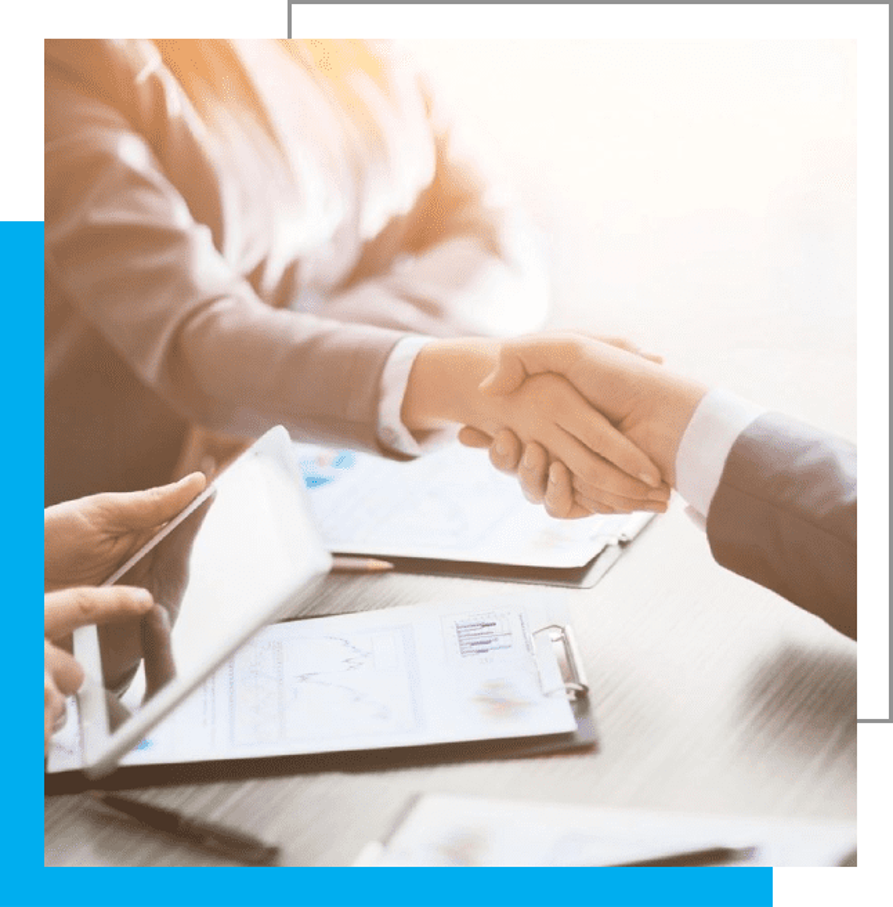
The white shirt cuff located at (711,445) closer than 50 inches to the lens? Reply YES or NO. YES
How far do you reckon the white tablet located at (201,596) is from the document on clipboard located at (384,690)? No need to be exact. Roughly 4 inches
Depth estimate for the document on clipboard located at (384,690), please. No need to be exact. Roughly 35 inches
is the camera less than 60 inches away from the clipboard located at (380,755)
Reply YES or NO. YES
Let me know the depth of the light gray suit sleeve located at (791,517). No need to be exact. Roughly 36 inches
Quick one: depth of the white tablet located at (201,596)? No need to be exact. Roughly 35 inches
